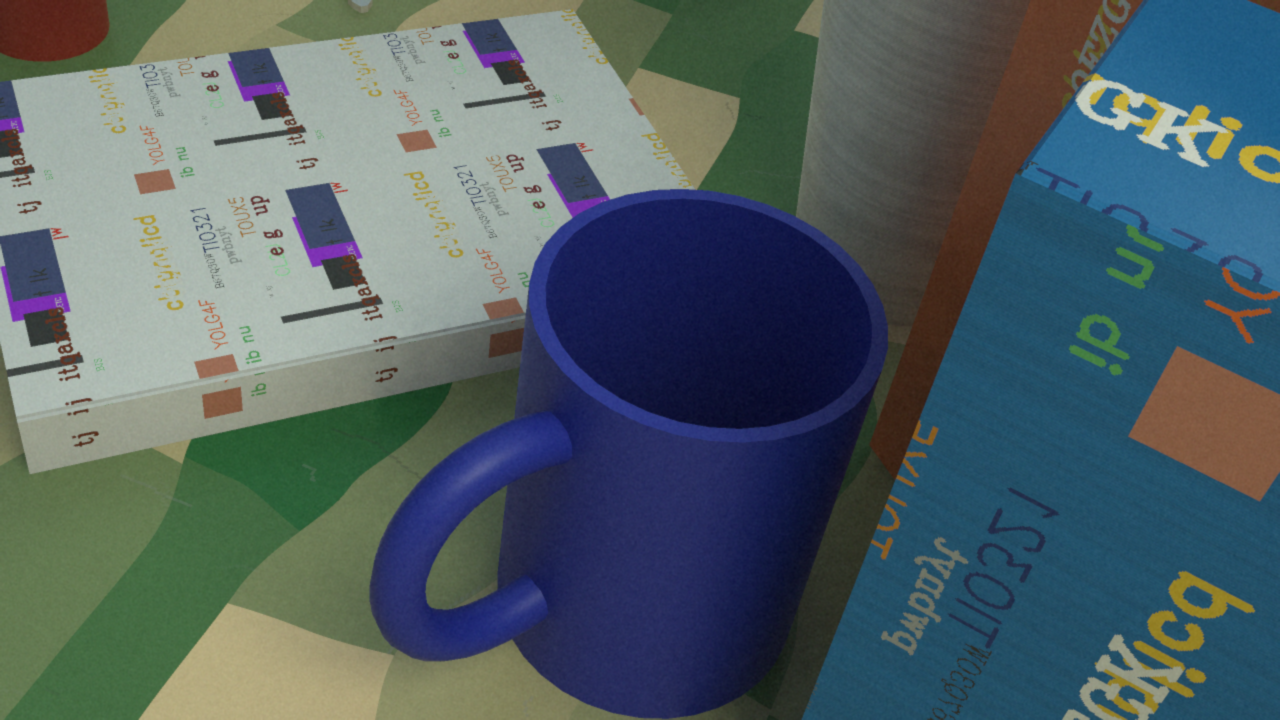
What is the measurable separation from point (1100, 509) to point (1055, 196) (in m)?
0.047

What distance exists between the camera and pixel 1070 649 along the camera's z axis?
0.219m

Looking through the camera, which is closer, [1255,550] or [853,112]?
[1255,550]

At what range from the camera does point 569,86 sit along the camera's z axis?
0.433 m

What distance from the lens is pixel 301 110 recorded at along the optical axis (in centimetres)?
40.9

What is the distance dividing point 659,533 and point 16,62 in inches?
10.78

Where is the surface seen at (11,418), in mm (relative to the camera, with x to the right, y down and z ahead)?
(-143, 13, 345)

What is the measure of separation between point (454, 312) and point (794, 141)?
0.144m

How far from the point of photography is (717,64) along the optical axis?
482 mm

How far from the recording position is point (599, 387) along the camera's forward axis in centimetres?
25.6

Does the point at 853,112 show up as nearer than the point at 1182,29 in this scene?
No

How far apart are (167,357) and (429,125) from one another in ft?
0.352

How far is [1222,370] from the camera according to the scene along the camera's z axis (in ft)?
0.585

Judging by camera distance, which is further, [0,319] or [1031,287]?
[0,319]

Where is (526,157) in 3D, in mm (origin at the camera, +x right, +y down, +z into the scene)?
(-31, -55, 407)

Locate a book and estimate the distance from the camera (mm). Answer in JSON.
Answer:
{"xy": [293, 223], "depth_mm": 377}

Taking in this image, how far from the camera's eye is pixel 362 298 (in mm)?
361

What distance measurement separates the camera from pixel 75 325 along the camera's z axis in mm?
343
